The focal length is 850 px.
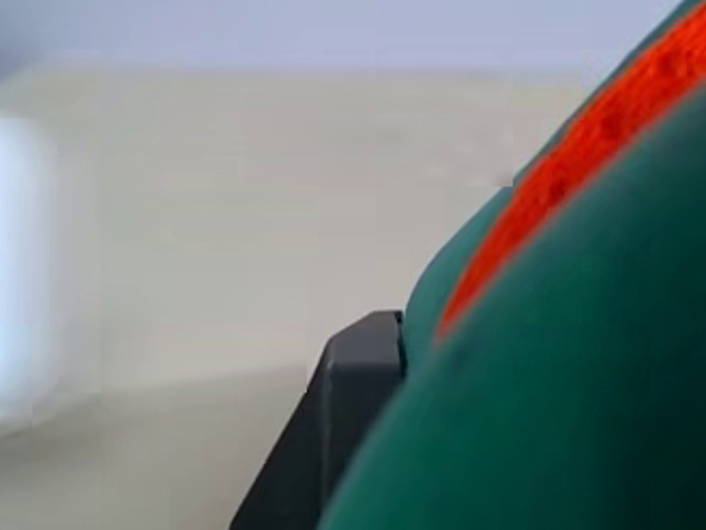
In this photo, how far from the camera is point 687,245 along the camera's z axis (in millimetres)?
67

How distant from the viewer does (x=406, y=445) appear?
0.07m

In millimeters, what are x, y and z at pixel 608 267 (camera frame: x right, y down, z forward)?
(21, 0, 69)

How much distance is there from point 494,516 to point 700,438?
0.055 feet

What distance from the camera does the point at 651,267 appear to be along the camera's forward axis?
6.8 centimetres

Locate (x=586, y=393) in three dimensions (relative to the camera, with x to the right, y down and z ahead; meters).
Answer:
(0.019, 0.010, 0.067)

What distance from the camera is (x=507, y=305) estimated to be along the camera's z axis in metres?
0.07

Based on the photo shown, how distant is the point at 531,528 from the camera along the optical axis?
64mm

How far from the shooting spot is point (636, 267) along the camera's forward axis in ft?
0.22

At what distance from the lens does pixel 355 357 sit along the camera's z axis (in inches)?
3.27

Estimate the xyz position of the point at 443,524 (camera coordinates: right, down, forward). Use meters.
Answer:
(0.007, 0.020, 0.065)

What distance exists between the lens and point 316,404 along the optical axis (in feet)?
0.27

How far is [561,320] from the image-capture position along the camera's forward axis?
70 millimetres

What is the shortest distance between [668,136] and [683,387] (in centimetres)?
2.1
